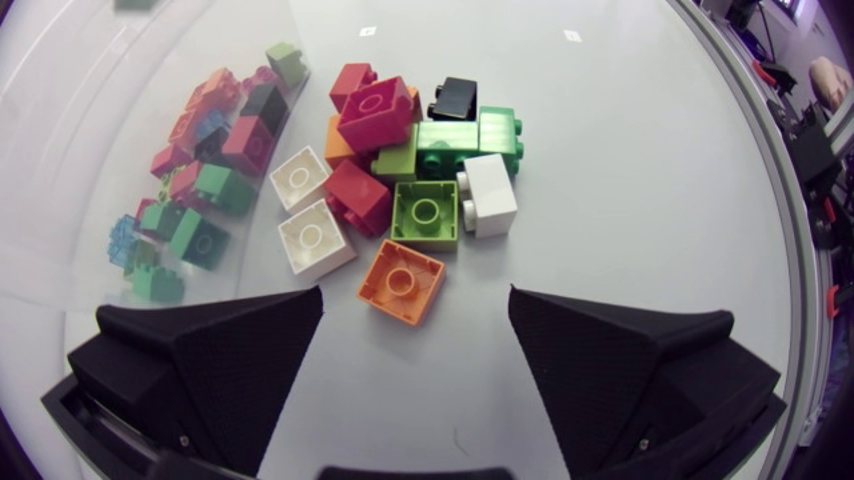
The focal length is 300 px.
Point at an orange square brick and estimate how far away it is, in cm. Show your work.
Pixel: (404, 275)
Endpoints: (387, 312), (416, 252)
Apparent size = sqrt((416 - 387)^2 + (312 - 252)^2) = 67 px
Actual size: about 3.3 cm
Depth = focal length * actual size / apparent size = 300 * 3.3 / 67 = 14.8 cm
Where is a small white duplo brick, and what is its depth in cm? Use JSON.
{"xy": [318, 248], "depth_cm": 15.0}
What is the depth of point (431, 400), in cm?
13.2
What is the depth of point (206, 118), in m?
0.13
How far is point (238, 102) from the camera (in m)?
0.15
